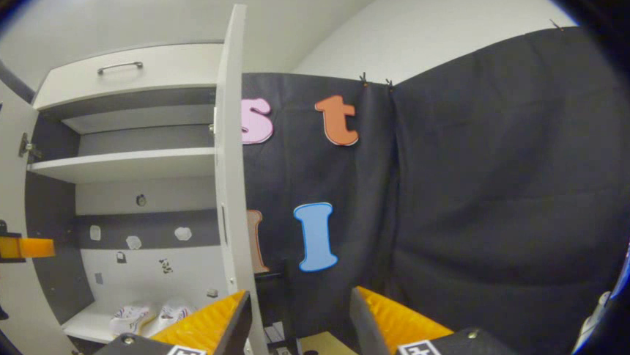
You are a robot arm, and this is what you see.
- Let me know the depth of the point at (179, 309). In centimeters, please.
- Approx. 43.9 centimeters
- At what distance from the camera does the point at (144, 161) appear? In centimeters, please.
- Approx. 38.7 centimeters
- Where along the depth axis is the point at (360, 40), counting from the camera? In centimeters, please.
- Approx. 148.0 centimeters
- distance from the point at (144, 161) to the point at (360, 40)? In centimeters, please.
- Approx. 172.3 centimeters
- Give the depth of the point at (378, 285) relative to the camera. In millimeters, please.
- Approx. 874 millimeters
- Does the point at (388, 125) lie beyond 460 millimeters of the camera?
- Yes
